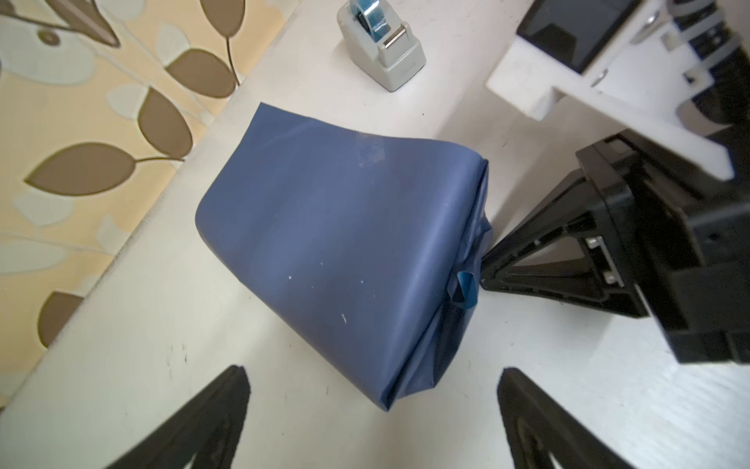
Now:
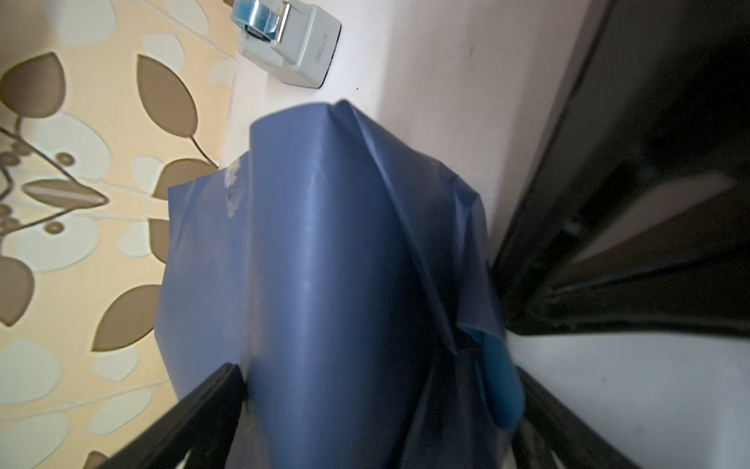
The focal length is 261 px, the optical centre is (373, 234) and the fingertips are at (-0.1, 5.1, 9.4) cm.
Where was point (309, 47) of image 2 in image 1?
[401, 63]
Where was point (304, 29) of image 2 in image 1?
[405, 50]
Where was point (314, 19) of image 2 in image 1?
[414, 49]
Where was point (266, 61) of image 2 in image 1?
[360, 47]
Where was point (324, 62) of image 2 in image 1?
[404, 79]
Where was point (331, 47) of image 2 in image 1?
[413, 72]
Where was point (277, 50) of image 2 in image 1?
[380, 51]
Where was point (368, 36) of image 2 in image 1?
[443, 86]
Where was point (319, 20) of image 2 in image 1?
[416, 51]
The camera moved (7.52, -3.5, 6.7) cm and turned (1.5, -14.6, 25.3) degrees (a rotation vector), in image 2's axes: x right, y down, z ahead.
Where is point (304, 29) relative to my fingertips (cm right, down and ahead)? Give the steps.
Match in image 1: (405, 50)
Lens distortion: small, but non-square pixels can throw off triangulation
Depth by eye ~ 20.2 cm
Right of the camera ~ -5.3 cm
Down from the camera ~ -14.9 cm
From the fingertips = (right, down, depth) - fingertips = (-5.3, -14.9, 20.2) - (-0.1, 5.1, 9.4) = (-5.2, -20.0, 10.8) cm
Between the fingers? no
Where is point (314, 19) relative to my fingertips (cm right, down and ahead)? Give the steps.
Match in image 1: (414, 49)
Lens distortion: small, but non-square pixels can throw off triangulation
Depth by eye ~ 20.1 cm
Right of the camera ~ -4.6 cm
Down from the camera ~ -15.5 cm
From the fingertips = (right, down, depth) - fingertips = (-4.6, -15.5, 20.1) - (-0.1, 5.1, 9.4) = (-4.5, -20.6, 10.7) cm
Between the fingers? no
